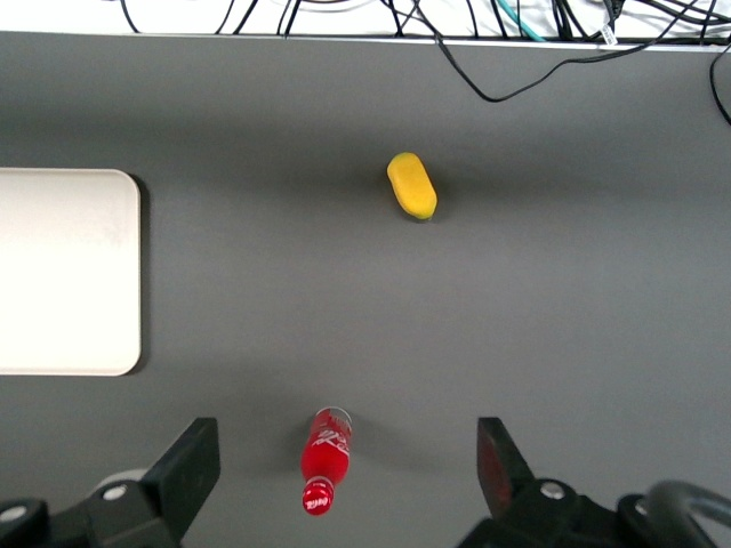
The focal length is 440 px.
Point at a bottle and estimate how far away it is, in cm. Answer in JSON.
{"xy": [326, 456], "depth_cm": 46.4}
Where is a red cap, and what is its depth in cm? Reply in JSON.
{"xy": [318, 493], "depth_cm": 41.1}
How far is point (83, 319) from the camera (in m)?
0.573
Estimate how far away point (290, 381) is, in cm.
58.3
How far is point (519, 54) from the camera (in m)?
0.582
